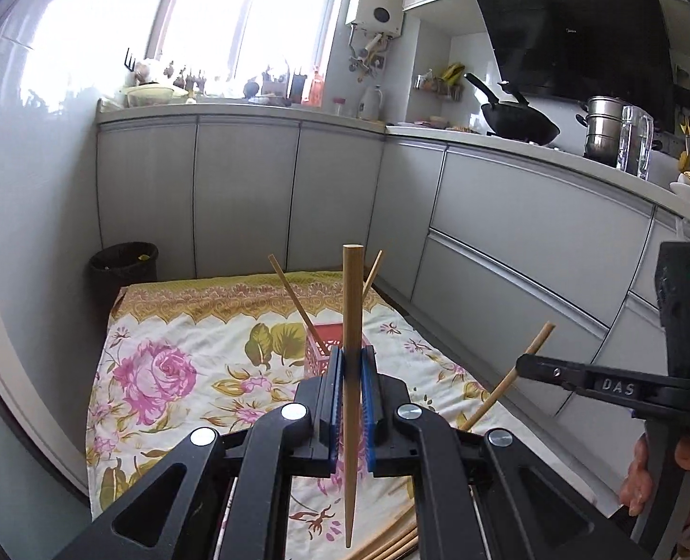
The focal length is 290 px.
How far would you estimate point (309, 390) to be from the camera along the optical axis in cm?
9.8

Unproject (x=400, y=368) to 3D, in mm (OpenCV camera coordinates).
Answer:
(96, 154, 490)

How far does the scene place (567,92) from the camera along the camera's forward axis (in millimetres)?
805

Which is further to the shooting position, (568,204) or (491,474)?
(568,204)

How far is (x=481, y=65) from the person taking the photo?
1.20 metres

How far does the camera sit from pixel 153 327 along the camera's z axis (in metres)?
0.46

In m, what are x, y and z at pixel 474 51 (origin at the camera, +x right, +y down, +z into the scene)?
(0.746, -1.358, 1.209)

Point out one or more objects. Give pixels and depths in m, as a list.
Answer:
- chopstick (353, 315): 0.117 m

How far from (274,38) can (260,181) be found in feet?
3.62

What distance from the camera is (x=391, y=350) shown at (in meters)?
0.53

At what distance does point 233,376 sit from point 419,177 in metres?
0.98

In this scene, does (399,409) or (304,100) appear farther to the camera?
(304,100)

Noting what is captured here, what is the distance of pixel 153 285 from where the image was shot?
1.914 feet

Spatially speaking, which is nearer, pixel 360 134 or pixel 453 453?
pixel 453 453

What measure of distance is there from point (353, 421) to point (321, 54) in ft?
6.42

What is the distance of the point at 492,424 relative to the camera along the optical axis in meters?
0.37

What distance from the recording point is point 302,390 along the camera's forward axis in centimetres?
9.8

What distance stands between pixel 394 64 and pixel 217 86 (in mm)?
1064
